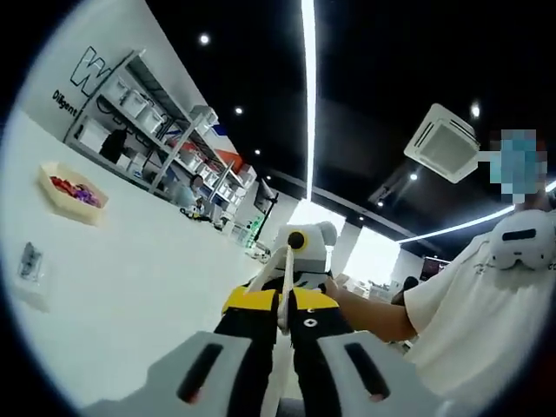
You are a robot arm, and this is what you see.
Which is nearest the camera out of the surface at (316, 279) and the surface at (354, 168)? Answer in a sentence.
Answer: It looks like the surface at (316, 279) is nearer.
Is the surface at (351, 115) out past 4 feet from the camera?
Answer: yes
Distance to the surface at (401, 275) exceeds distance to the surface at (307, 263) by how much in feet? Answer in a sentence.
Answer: Depth difference is 14.7 feet.
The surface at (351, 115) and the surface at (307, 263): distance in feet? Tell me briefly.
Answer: Best guess: 9.0 feet.
